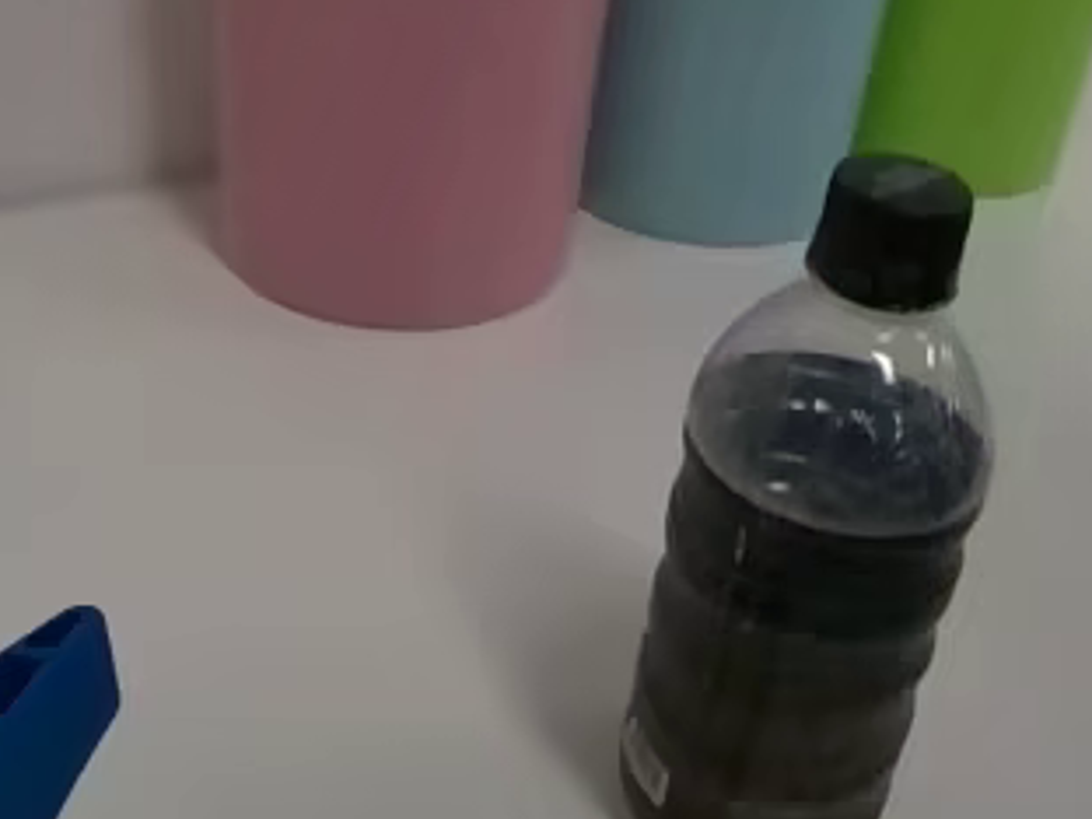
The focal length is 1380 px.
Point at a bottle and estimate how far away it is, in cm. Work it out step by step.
Position in the image: (810, 537)
Edge pixels: (671, 499), (963, 558)
Size in pixels = sqrt((963 - 671)^2 + (558 - 499)^2) = 298 px
Actual size: about 6.5 cm
Distance = focal length * actual size / size in pixels = 1380 * 6.5 / 298 = 30.1 cm
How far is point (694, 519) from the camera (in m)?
0.305
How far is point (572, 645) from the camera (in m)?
0.409
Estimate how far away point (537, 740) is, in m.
0.375
